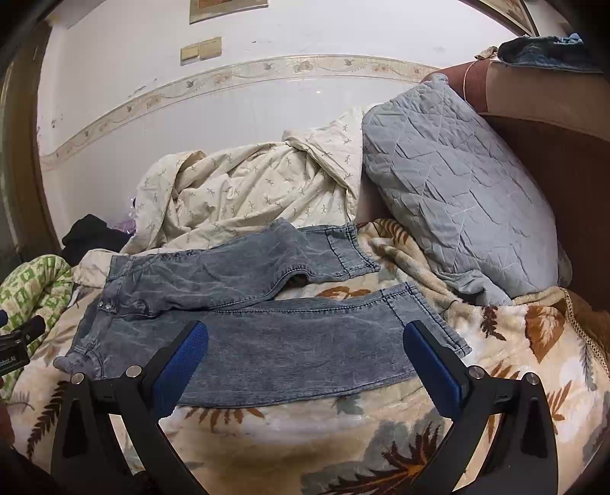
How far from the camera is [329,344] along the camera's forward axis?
27.4 centimetres

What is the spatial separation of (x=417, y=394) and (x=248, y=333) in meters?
0.229

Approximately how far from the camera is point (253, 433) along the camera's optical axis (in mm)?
172

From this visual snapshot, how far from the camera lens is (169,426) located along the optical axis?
0.566 ft

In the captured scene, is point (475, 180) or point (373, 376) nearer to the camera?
point (373, 376)

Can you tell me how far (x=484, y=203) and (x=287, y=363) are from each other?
425 millimetres

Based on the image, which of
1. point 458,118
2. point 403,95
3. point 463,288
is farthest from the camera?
point 403,95

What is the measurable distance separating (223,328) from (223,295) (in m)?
0.059

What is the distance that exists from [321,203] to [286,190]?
93 millimetres

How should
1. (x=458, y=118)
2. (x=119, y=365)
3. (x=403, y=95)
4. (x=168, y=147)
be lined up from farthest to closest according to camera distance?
(x=168, y=147), (x=403, y=95), (x=458, y=118), (x=119, y=365)

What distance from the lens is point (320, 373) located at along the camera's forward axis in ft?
0.779

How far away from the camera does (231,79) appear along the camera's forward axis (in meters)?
0.628

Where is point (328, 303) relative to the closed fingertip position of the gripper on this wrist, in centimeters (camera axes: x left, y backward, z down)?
(-3.7, -21.2, 3.7)

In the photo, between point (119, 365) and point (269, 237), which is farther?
point (269, 237)

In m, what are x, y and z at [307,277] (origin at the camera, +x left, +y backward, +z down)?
(-0.008, -0.386, 0.038)

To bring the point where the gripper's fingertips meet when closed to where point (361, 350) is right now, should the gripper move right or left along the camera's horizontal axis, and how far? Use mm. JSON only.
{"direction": "right", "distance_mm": 68}

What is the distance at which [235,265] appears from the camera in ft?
1.425

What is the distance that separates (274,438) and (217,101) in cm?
91.2

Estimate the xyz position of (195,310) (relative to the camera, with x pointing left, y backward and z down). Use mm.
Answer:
(176, -348, 92)

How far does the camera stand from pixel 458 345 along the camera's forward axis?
220 millimetres

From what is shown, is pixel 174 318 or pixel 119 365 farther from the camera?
pixel 174 318

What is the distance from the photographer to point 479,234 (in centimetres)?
30.9

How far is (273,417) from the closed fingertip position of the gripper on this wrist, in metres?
0.144

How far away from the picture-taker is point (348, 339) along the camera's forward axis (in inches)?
10.75

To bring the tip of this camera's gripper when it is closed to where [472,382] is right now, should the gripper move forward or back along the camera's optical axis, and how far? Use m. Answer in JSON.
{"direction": "back", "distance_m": 0.075}

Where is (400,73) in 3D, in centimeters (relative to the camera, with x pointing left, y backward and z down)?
(-37.5, -63.9, -69.4)

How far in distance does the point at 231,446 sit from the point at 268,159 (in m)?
0.573
